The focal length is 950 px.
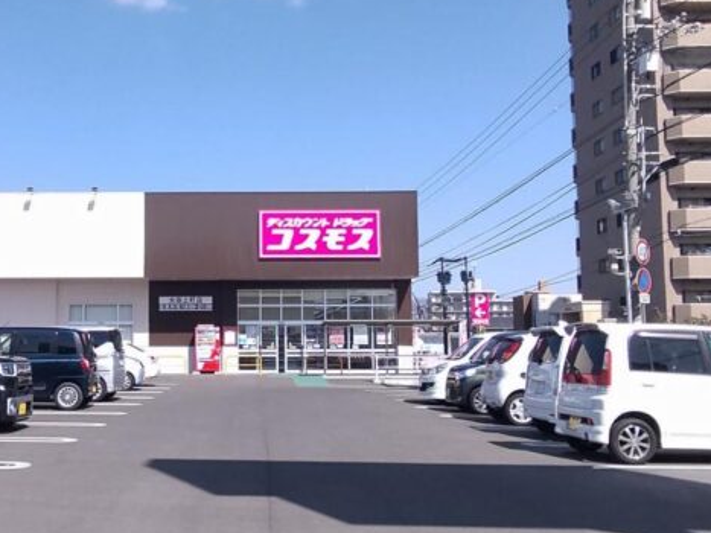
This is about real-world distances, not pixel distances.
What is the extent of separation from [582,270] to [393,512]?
57.7m

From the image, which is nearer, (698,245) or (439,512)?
(439,512)

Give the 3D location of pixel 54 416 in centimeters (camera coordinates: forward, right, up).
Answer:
(1715, -560, -280)

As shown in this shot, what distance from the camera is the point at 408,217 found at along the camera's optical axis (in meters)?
37.9

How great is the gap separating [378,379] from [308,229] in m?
6.95

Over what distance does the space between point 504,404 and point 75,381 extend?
27.2 feet

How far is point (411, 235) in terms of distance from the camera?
37759 mm

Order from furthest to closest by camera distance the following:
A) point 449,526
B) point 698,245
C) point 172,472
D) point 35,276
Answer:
point 698,245 > point 35,276 > point 172,472 > point 449,526

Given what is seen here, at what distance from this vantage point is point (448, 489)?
32.2 feet

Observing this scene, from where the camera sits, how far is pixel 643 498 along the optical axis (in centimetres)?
965

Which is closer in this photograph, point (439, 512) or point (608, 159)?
point (439, 512)

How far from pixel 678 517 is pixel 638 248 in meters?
12.7

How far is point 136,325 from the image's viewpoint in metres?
37.9

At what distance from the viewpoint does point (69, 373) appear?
60.5ft

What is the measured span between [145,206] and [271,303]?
6.45 m

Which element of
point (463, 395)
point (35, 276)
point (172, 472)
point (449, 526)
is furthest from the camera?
point (35, 276)

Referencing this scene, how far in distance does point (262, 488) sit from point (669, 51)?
50722 mm

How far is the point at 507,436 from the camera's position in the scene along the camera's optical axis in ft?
50.3

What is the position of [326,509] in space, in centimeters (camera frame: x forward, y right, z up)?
(854, -26, -218)

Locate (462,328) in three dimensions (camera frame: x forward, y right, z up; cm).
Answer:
(4581, 495, -292)

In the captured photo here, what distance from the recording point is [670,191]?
54.8 meters

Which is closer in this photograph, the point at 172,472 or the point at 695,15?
the point at 172,472

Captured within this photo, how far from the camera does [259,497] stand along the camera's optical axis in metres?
9.07
